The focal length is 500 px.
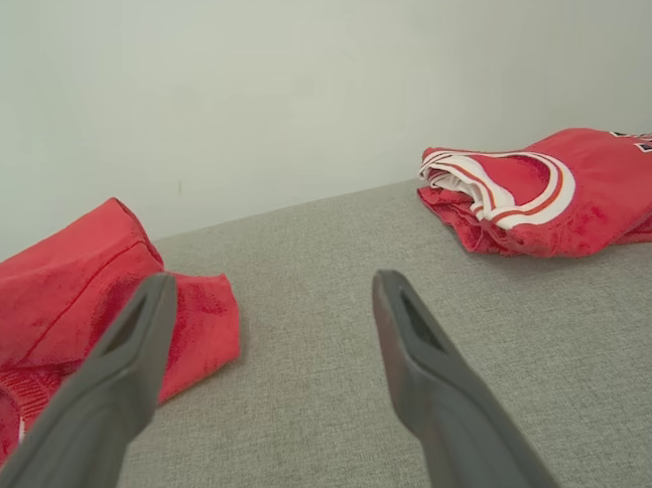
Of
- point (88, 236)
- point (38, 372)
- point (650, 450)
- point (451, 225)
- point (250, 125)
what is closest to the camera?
point (650, 450)

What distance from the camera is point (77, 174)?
59.9cm

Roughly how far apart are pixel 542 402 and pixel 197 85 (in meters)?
0.499

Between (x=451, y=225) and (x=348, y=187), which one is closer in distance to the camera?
(x=451, y=225)

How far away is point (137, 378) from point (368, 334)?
8.14 inches

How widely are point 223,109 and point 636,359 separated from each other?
491 mm

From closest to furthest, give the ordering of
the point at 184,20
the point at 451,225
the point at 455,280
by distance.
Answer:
the point at 455,280 → the point at 451,225 → the point at 184,20

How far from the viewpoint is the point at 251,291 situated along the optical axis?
337 mm

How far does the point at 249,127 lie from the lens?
1.953 feet

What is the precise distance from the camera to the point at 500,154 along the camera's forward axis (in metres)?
0.387

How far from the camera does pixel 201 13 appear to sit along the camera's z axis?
21.34 inches

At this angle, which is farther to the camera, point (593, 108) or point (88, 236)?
point (593, 108)

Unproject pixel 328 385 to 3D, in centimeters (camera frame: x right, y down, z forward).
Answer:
(0.1, 7.2, 24.8)

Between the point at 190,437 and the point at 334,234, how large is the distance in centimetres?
20.4

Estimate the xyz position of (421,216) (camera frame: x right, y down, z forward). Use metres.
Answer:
(0.075, -0.021, 0.391)

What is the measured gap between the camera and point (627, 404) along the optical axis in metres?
0.211

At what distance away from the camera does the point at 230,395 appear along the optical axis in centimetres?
25.2

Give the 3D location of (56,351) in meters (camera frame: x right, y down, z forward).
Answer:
(-0.135, 0.054, 0.235)

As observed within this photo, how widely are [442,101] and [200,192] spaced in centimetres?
31.7

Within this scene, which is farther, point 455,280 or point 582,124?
point 582,124

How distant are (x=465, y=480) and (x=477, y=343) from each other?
0.198m

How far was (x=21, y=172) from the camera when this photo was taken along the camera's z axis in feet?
1.939

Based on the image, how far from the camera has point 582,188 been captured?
314 millimetres
